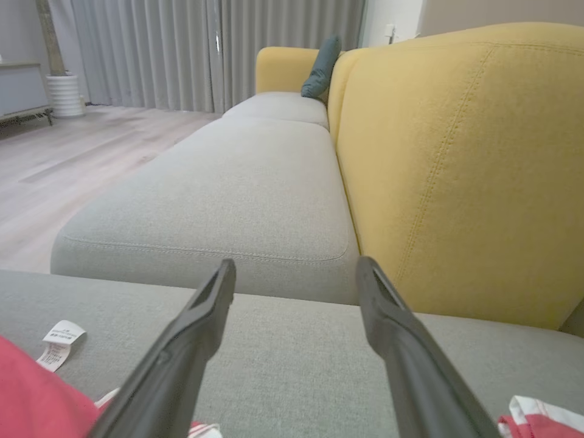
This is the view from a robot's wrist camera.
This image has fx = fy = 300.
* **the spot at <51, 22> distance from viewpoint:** 2.7m
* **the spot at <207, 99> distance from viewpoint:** 3.4m
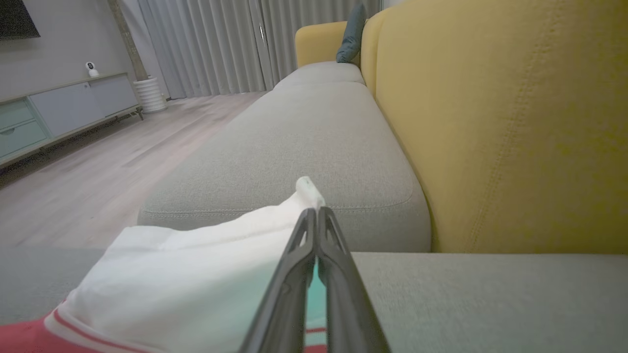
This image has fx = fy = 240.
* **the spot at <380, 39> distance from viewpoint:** 1.1m
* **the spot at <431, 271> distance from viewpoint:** 0.2m
